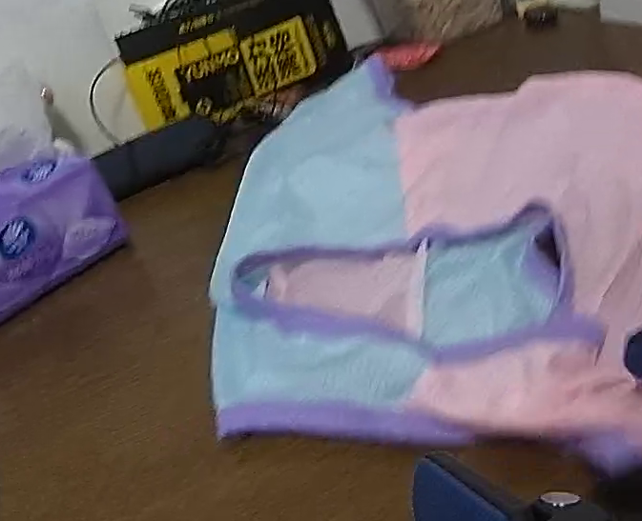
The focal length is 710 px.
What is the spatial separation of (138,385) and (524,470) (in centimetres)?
19.0

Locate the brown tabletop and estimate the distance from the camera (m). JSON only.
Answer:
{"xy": [90, 382], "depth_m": 0.348}

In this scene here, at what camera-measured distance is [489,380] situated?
0.805ft

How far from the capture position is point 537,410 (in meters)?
0.23

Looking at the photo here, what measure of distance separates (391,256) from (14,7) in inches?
18.62

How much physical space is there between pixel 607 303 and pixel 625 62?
1.000 ft

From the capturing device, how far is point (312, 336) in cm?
30.0

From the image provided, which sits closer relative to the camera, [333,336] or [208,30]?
[333,336]

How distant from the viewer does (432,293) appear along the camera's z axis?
1.009 ft

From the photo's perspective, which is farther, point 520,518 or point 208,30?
point 208,30

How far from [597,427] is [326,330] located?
0.411 ft

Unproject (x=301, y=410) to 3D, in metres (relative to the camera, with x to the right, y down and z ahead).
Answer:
(-0.007, 0.057, 0.268)

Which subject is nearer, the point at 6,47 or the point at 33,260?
the point at 33,260

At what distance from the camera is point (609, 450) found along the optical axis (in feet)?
0.68

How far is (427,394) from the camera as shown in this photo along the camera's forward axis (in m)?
0.25

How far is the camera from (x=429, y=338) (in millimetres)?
284

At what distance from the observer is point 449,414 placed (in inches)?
9.51

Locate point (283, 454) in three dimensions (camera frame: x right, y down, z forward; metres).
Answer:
(-0.013, 0.073, 0.263)
